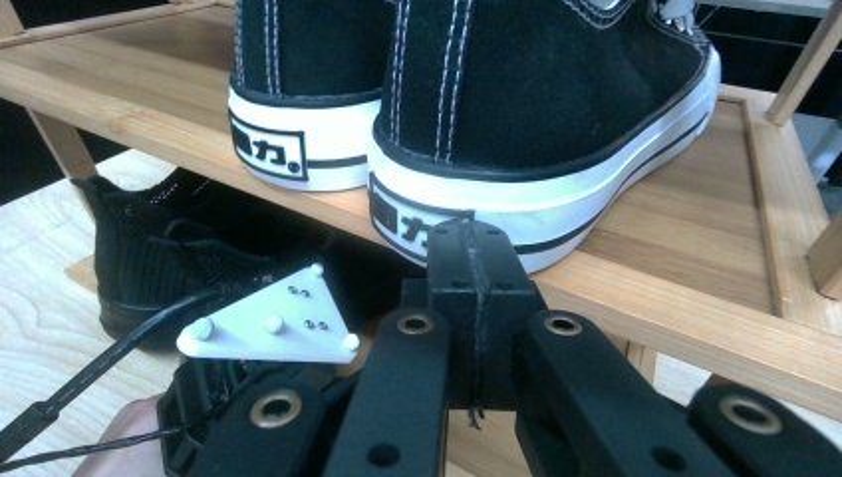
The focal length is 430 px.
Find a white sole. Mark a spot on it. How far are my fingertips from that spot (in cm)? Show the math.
Where the fingertips would meet: at (454, 263), depth ≈ 11.2 cm
White sole: at (298, 144), depth ≈ 15.3 cm
Forward = object depth − fingertip depth = 15.3 − 11.2 = 4.1 cm
Right of the fingertips ≈ -5.2 cm
Down from the fingertips ≈ -4.0 cm
Distance = √(forward² + right² + down²) = √(4.1² + (-5.2)² + (-4.0)²) = 7.7 cm
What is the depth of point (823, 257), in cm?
12.9
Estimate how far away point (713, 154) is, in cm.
20.0
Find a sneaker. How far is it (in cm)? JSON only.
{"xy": [551, 94], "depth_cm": 12.2}
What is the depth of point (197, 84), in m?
0.246
